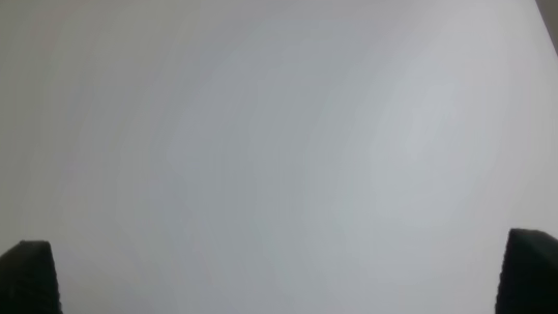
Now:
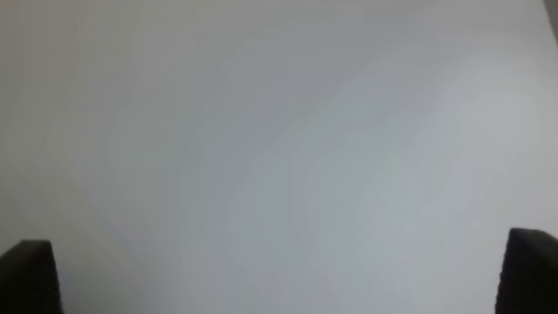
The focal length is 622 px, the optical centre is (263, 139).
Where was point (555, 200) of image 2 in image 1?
[512, 68]
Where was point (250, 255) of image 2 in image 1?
[254, 102]
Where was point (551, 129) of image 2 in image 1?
[508, 19]
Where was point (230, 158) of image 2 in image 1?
[235, 36]
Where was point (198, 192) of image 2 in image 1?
[209, 59]
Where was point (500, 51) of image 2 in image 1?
out of view
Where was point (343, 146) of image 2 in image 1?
[331, 29]
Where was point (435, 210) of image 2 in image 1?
[410, 74]
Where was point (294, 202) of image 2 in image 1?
[291, 67]
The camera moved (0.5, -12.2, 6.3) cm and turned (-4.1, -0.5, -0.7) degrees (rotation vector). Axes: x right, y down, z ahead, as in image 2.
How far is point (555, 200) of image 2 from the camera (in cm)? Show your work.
Same point in image 1: (512, 68)
Lens distortion: small
With the camera's turn undone = (512, 68) rotated by (4.1, 0.5, 0.7) degrees = (522, 25)
Shift in y = 25 − 200 = -175 px
Pixels from centre = 25 − 139 = -114 px
Depth = (focal length × move down − pixels from centre × move ahead) ÷ shift = (622 × (-12.2) − (-114) × 6.3) ÷ (-175) = (-7588.4 − (-718.2)) ÷ (-175) = -6870.2 ÷ (-175) = 39.3 cm
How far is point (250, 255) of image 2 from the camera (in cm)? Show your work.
Same point in image 1: (254, 102)
Lens distortion: small
With the camera's turn undone = (254, 102) rotated by (4.1, 0.5, 0.7) degrees = (260, 57)
Shift in y = 57 − 255 = -198 px
Pixels from centre = 57 − 139 = -82 px
Depth = (focal length × move down − pixels from centre × move ahead) ÷ shift = (622 × (-12.2) − (-82) × 6.3) ÷ (-198) = (-7588.4 − (-516.6)) ÷ (-198) = -7071.8 ÷ (-198) = 35.7 cm
